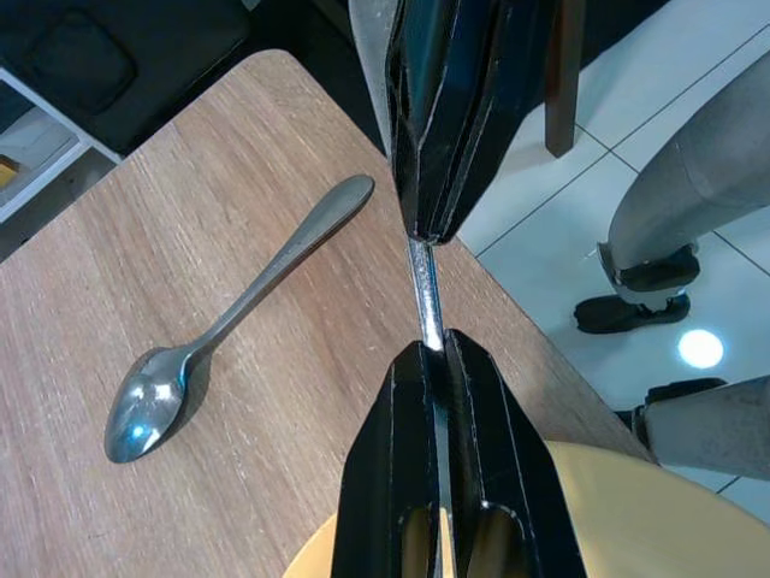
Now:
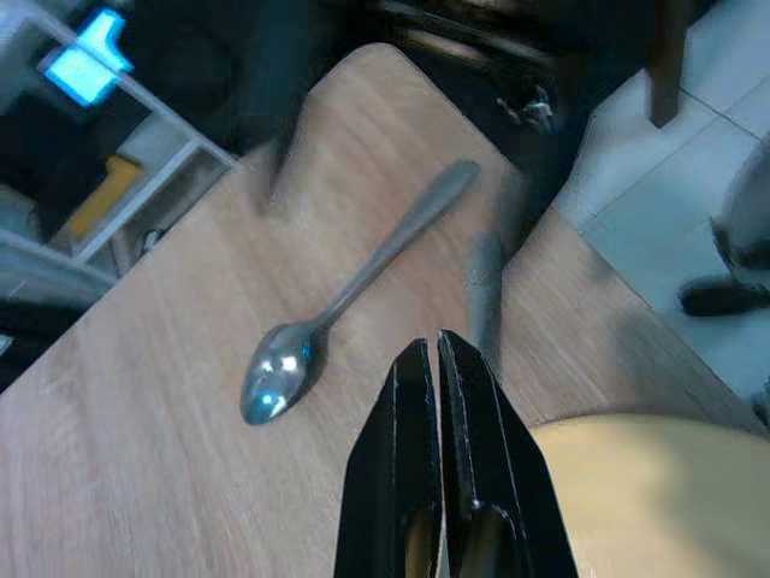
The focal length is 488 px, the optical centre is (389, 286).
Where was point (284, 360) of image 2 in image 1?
[158, 388]
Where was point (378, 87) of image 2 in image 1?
[273, 94]
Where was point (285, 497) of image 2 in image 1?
[153, 547]
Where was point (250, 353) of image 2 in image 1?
[119, 381]
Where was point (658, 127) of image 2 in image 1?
[556, 157]
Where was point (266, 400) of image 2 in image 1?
[136, 434]
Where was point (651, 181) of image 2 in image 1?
[548, 206]
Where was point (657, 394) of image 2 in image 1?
[546, 417]
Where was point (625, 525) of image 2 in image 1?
hidden
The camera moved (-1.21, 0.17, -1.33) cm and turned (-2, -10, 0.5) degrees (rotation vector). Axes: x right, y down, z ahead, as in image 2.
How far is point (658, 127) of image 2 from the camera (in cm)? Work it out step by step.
In image 1: (556, 157)
Lens distortion: small
Without the rotation = (556, 157) rotated by (2, 10, -0.5) degrees = (659, 125)
Shift in y = 125 - 127 = -2 px, too small to triangulate
Estimated depth ≈ 86.2 cm
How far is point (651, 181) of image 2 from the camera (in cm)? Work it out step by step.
In image 1: (548, 206)
Lens distortion: small
Without the rotation = (548, 206) rotated by (2, 10, -0.5) degrees = (650, 180)
Shift in x = 650 - 651 = -1 px, too small to triangulate
Estimated depth ≈ 84.3 cm
